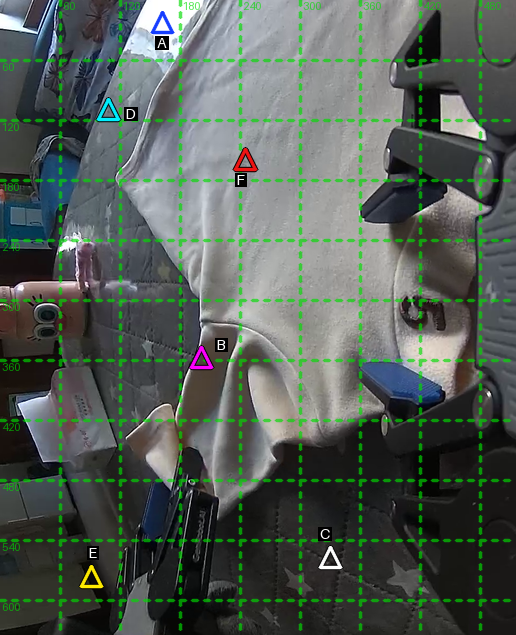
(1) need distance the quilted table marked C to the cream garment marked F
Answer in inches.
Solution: 10.2in.
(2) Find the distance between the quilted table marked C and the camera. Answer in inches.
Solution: 8.2in.
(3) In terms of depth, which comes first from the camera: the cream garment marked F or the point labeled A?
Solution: The cream garment marked F.
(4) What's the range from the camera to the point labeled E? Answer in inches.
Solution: 144.1in.
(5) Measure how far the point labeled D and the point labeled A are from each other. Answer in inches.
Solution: 6.1in.
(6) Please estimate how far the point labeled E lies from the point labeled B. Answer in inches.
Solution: 196.5in.
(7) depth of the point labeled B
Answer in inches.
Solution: 10.2in.
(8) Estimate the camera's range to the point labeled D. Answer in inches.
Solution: 18.0in.
